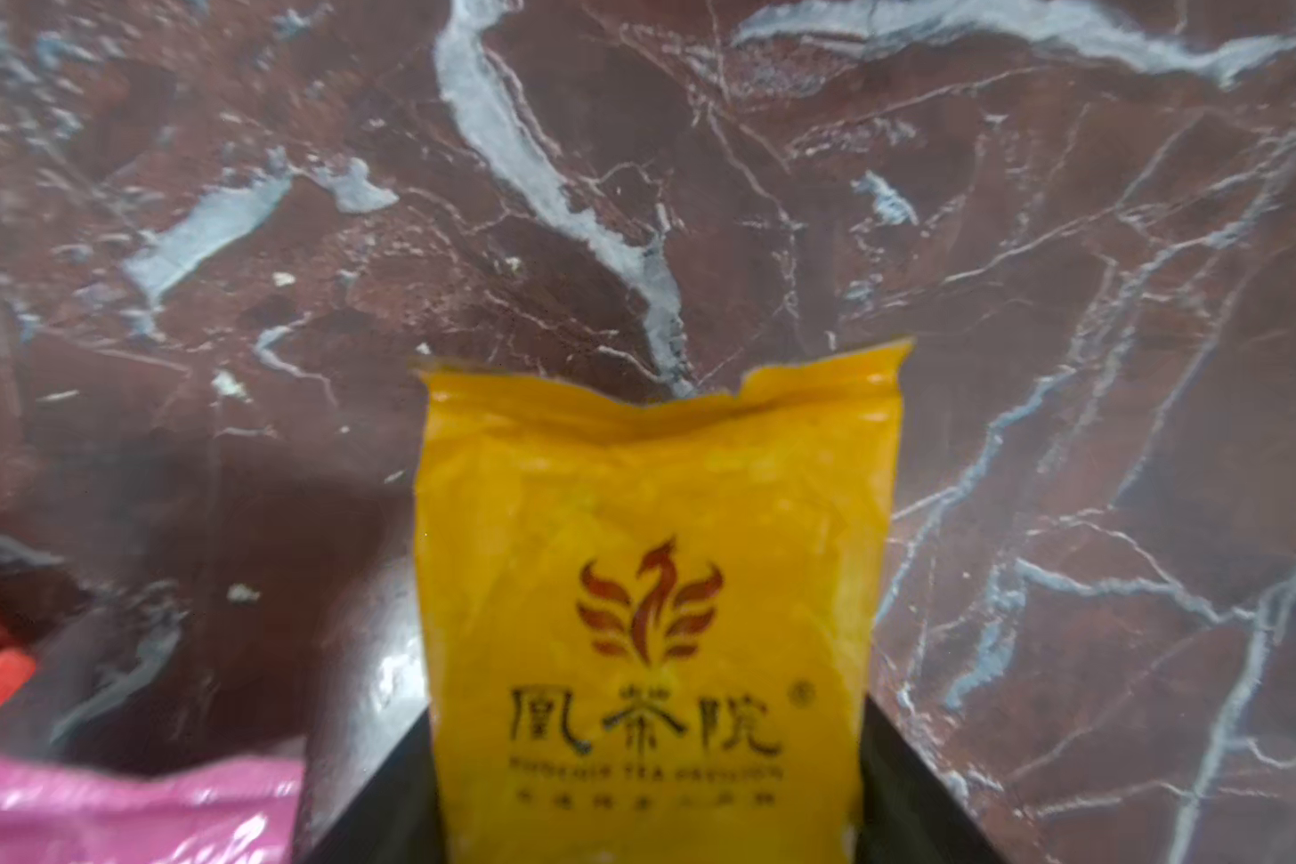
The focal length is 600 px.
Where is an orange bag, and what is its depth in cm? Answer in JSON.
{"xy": [647, 552], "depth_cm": 6.7}
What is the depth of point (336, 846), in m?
0.063
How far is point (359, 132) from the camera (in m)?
0.112
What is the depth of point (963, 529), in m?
0.143
